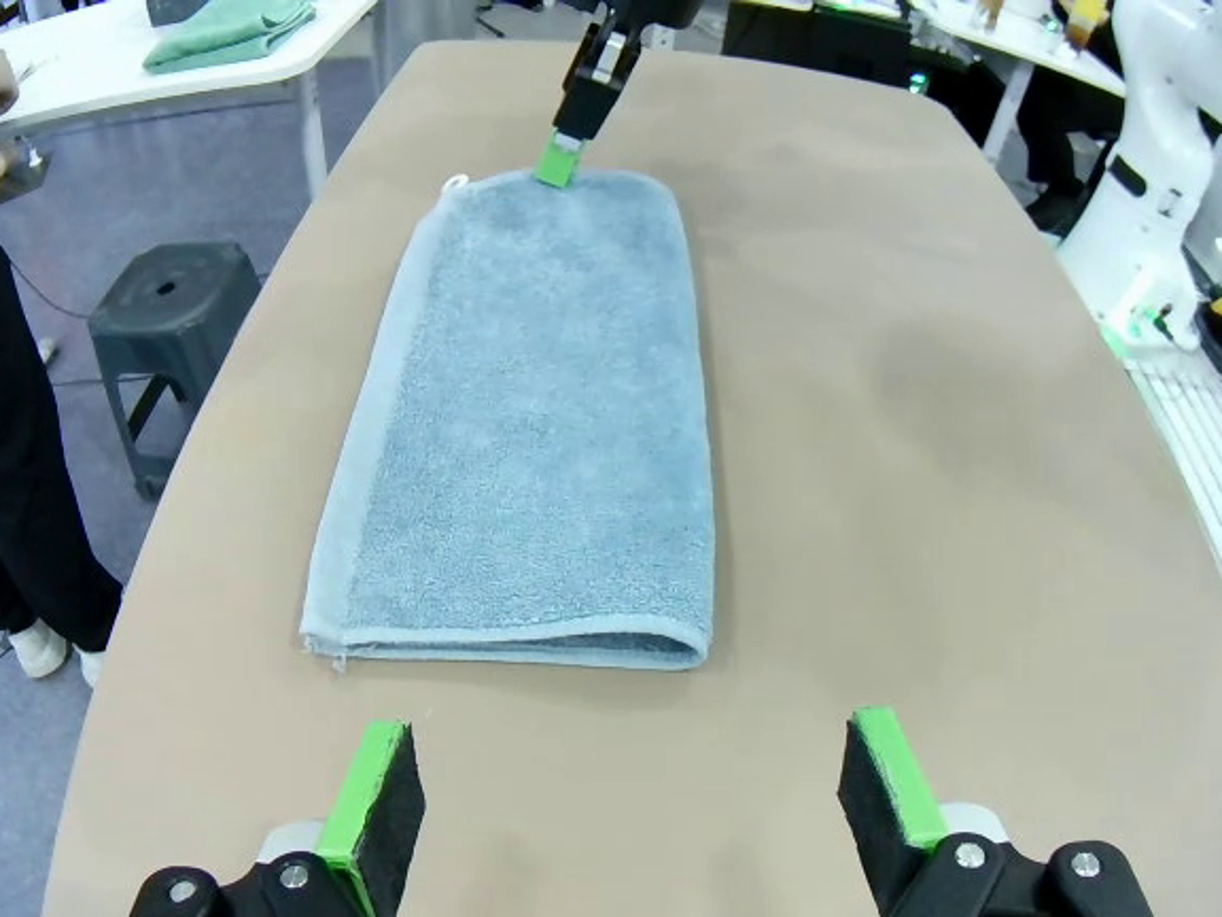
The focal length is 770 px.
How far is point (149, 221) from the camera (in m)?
1.975
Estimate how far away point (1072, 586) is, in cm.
35.6
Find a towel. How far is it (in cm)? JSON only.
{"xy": [516, 514], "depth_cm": 34.6}
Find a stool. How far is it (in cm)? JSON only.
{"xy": [168, 319], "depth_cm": 108.0}
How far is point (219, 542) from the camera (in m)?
0.323
